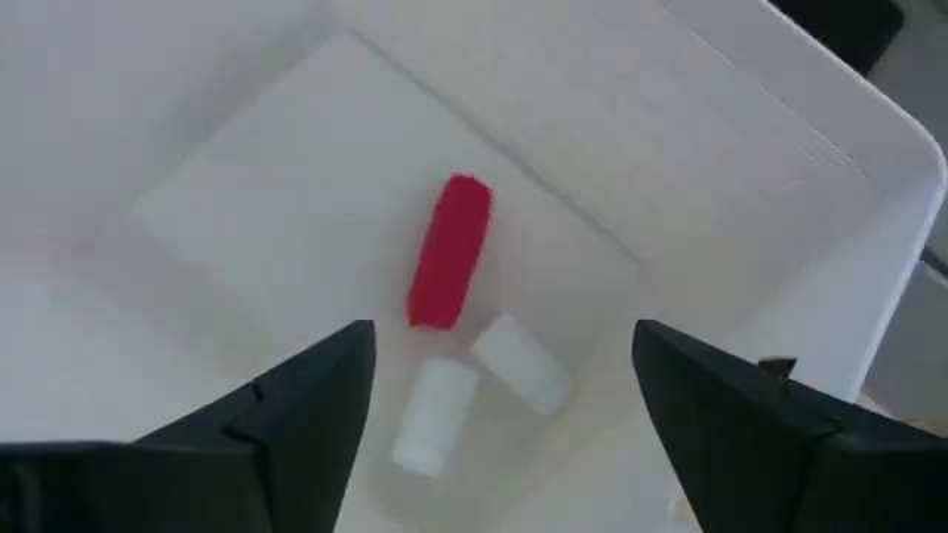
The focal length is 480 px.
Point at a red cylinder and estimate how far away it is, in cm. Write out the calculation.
Location: (452, 270)
Edges: (426, 327), (474, 178)
Span in the image = sqrt((474 - 426)^2 + (327 - 178)^2) = 157 px
True span: about 11.7 cm
Depth = focal length * true span / span in the image = 480 * 11.7 / 157 = 35.8 cm
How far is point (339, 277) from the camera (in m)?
0.356
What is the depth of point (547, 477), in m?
0.343
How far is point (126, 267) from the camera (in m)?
0.336
